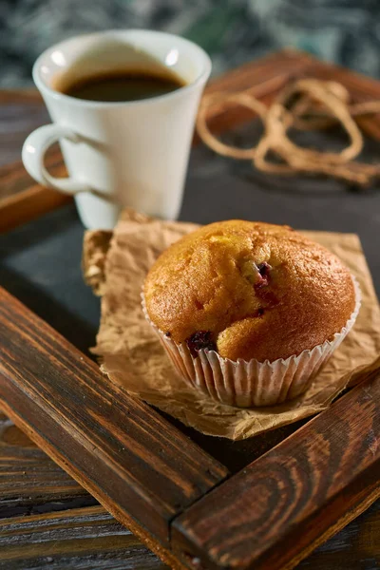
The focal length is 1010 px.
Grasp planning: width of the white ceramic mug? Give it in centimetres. 8.3 cm
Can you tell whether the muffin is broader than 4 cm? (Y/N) Y
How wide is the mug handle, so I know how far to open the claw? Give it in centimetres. 2.4 cm
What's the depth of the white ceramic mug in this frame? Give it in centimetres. 40.0 cm
